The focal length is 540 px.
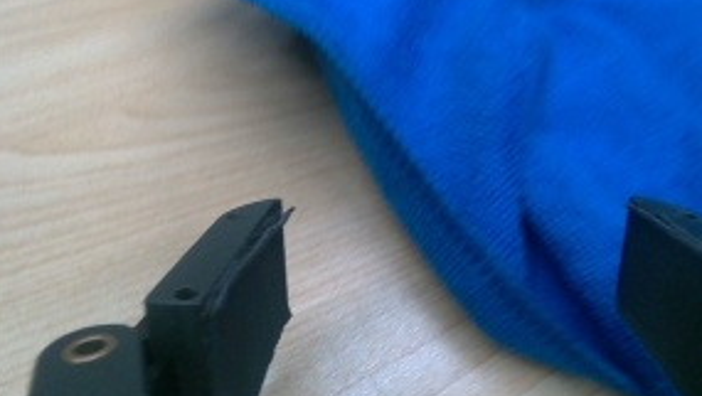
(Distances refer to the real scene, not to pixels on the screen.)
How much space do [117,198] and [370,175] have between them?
0.222 ft

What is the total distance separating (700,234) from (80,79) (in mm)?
168

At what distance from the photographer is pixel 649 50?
0.176m

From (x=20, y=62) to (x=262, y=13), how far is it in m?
0.075

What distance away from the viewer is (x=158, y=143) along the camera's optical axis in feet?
0.511

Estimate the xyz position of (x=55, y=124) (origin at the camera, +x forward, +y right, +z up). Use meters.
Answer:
(0.159, -0.084, 0.021)

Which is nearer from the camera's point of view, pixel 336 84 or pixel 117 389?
pixel 117 389

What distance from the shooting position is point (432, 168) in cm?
13.8

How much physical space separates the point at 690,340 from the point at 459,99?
9.5 cm

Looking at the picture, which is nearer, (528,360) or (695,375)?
(695,375)

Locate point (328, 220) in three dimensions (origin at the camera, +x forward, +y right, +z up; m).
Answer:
(0.143, -0.006, -0.006)

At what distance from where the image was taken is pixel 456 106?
0.152 m

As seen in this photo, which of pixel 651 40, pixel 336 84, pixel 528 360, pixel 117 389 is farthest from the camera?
pixel 651 40

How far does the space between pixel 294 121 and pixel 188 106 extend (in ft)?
0.104

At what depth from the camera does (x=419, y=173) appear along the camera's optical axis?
5.36 inches

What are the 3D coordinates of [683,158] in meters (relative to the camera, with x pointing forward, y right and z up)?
(0.153, 0.101, 0.012)

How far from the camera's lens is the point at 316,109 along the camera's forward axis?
16.4 cm

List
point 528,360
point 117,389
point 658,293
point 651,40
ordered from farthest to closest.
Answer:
point 651,40 > point 528,360 > point 658,293 > point 117,389

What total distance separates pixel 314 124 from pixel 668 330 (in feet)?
0.361

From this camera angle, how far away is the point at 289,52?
176mm

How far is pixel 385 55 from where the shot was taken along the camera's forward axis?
0.168 meters

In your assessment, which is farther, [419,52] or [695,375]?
[419,52]

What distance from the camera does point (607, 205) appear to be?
123 millimetres
